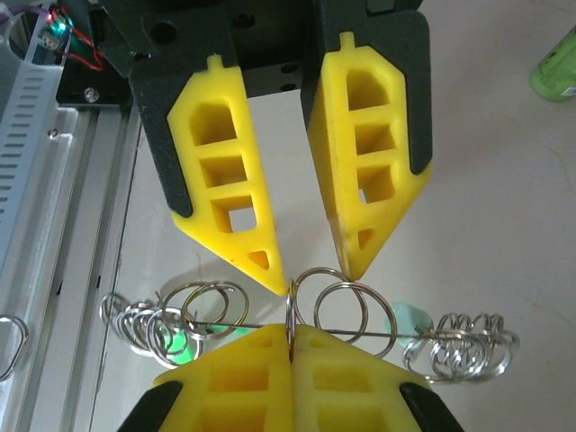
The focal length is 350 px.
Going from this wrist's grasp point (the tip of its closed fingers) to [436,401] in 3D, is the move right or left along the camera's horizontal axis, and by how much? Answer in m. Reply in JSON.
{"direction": "right", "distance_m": 0.024}

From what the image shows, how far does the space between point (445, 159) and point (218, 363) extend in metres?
0.326

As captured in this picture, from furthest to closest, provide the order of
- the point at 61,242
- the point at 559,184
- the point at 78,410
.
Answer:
1. the point at 559,184
2. the point at 61,242
3. the point at 78,410

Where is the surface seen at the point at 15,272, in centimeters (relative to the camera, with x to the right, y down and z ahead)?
(-21.9, 4.6, 28.3)

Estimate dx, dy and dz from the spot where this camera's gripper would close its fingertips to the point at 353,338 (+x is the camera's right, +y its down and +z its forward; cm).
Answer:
(5.0, 6.0, 17.6)

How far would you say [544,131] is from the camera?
0.355 meters

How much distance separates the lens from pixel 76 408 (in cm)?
25.1

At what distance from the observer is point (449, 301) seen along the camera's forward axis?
11.41 inches

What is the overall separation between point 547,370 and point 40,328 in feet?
1.294

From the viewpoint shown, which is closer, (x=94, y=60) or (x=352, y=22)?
(x=352, y=22)

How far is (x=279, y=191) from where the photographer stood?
0.319 m

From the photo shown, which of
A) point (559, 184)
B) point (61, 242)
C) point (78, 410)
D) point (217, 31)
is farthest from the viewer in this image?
point (559, 184)

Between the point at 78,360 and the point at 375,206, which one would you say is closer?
the point at 375,206

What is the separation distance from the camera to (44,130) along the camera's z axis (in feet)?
1.084

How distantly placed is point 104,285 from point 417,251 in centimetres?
26.1

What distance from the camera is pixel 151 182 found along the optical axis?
0.318 meters

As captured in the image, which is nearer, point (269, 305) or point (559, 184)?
point (269, 305)

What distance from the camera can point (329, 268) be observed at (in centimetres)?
29.1

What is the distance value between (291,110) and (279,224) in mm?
121

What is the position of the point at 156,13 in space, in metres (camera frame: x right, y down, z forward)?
(-0.032, -0.049, 0.085)

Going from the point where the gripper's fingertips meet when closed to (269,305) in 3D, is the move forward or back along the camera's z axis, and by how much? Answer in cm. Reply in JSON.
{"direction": "forward", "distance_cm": 18.8}

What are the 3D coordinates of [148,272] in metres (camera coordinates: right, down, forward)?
(-0.112, 0.046, 0.288)

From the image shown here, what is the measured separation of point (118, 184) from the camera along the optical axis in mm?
316

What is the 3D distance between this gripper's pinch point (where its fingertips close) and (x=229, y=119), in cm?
6.2

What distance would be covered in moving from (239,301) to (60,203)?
179 millimetres

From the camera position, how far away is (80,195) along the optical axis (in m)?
0.310

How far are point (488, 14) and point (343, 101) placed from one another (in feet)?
1.453
